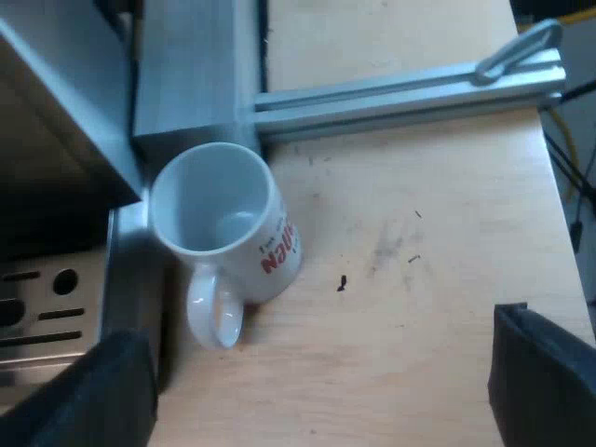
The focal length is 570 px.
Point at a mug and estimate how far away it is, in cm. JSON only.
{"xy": [223, 219], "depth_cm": 42.9}
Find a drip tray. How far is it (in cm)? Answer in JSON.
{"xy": [47, 298], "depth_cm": 39.3}
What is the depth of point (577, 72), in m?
1.320
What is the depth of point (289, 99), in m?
0.465
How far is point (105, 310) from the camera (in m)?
0.381
